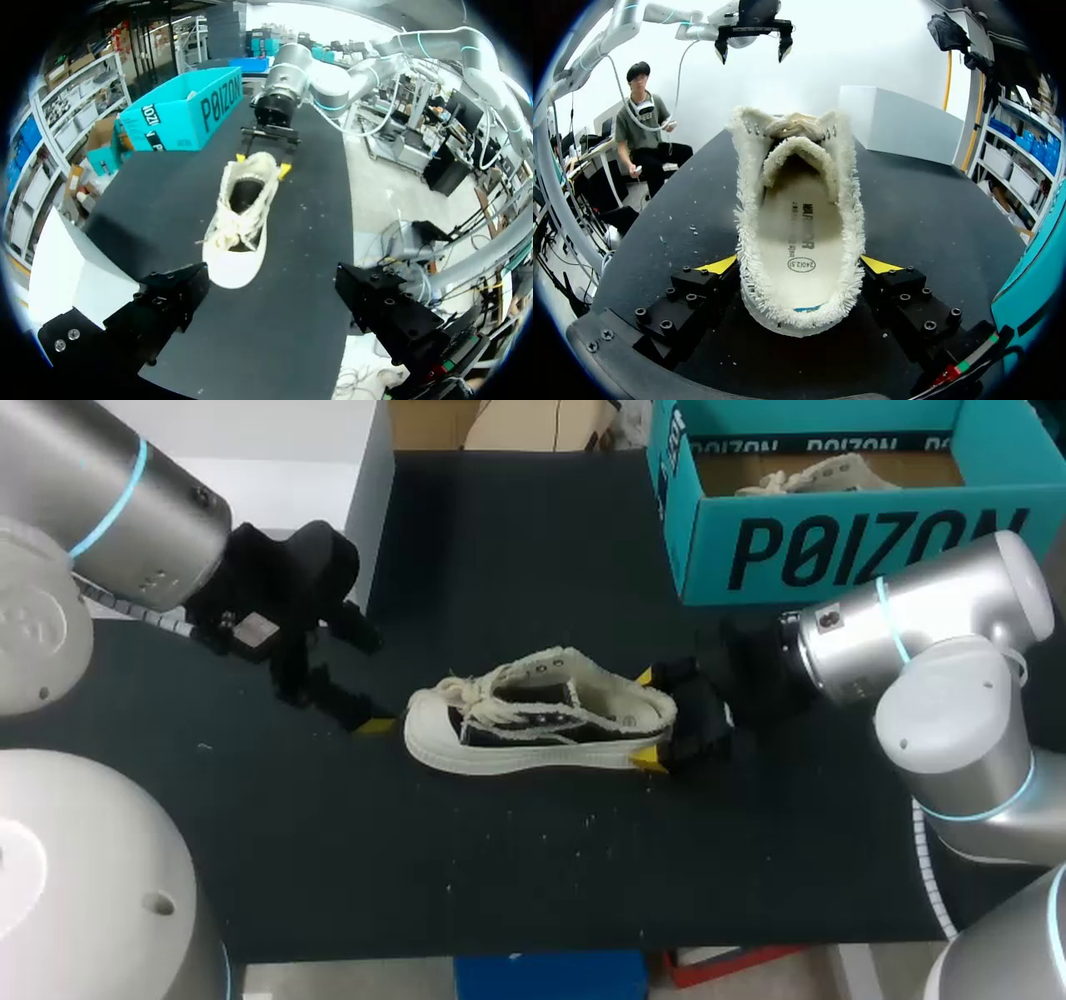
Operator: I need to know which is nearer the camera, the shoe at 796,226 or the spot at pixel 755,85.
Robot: The shoe at 796,226
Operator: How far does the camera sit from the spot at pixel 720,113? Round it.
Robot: About 139 cm
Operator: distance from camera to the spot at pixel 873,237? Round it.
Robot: About 15 cm
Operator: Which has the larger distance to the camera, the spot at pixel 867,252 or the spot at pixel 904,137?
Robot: The spot at pixel 904,137
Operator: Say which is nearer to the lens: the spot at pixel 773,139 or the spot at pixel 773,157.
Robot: The spot at pixel 773,157
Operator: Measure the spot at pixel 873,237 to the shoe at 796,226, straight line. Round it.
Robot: About 8 cm
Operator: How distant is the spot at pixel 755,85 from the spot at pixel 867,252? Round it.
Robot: About 159 cm
